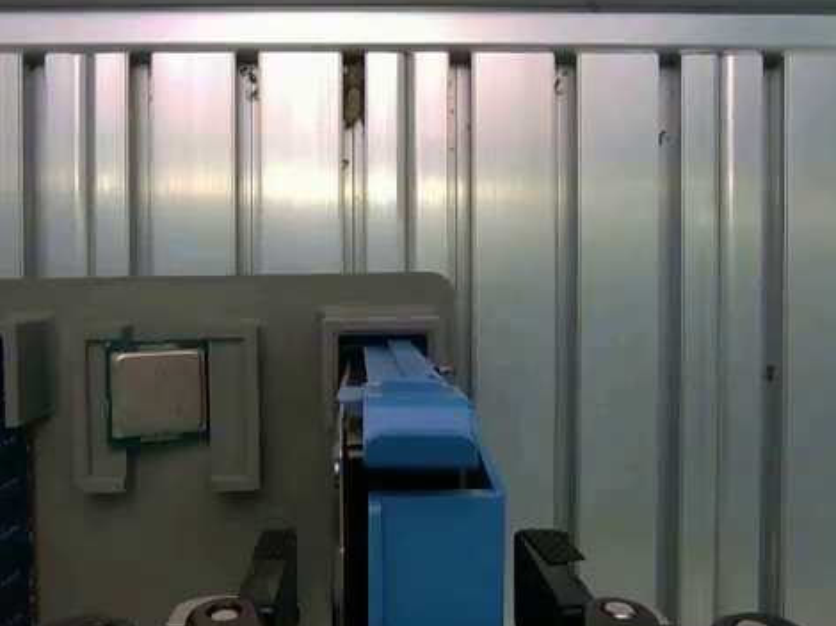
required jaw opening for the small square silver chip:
3.2 centimetres
